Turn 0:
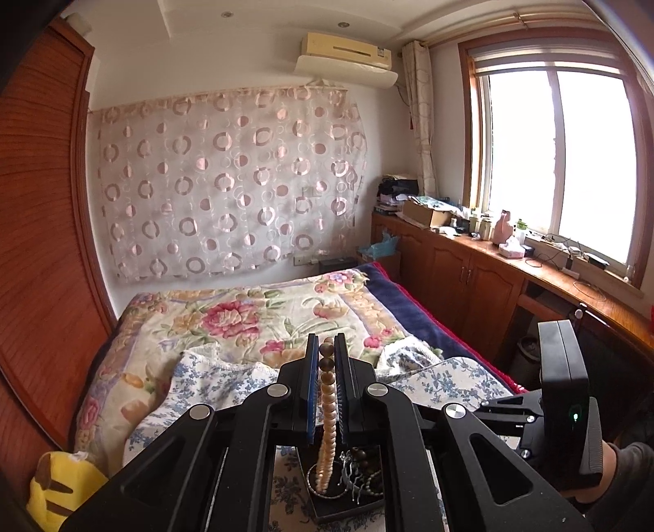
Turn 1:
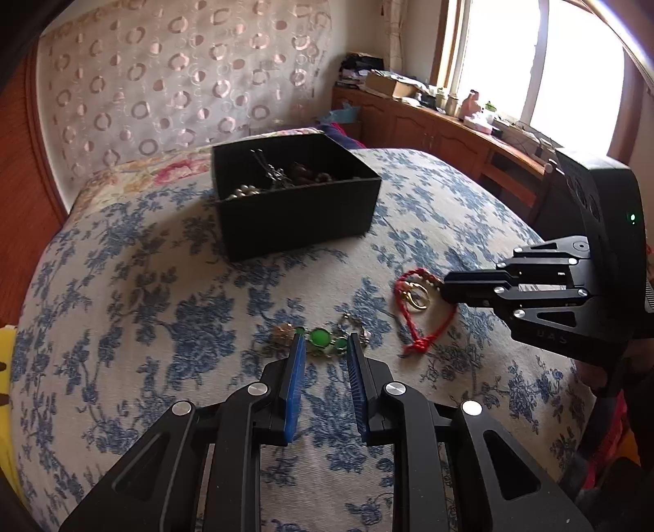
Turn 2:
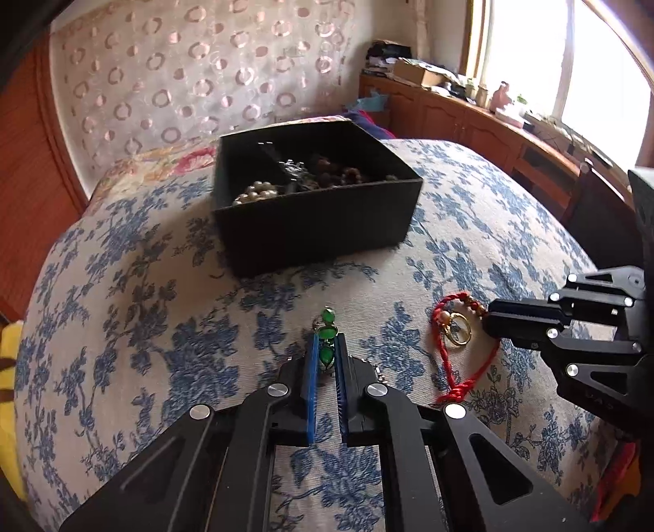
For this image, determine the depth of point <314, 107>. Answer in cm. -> Estimated at 171 cm.
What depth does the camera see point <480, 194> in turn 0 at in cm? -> About 166 cm.
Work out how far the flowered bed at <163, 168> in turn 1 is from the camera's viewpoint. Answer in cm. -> Roughly 92 cm from the viewpoint.
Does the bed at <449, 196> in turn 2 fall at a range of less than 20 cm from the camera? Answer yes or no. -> no
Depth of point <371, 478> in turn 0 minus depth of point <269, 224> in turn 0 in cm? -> Approximately -173 cm.
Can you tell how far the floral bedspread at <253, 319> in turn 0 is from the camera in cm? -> Around 110 cm.
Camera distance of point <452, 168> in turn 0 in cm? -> 175 cm.
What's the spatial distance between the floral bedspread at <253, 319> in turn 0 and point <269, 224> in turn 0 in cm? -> I get 108 cm.
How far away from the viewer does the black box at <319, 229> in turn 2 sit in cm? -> That's 15 cm.
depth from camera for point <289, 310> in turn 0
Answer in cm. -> Looks like 117 cm.
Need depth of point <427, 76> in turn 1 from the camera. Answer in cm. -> About 137 cm.
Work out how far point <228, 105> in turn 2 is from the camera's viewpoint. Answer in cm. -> It's about 147 cm away.
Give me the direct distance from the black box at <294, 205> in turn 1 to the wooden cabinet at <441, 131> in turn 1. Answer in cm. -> Just about 144 cm.
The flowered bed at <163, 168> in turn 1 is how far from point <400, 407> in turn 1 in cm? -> That's roughly 130 cm.
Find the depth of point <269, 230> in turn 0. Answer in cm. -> Close to 200 cm.
